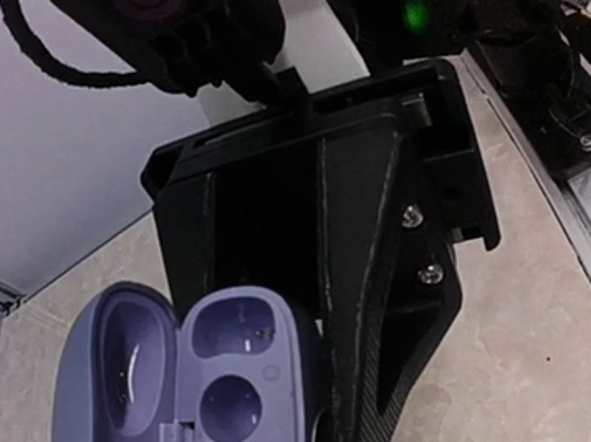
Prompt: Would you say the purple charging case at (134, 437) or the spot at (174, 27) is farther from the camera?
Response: The spot at (174, 27).

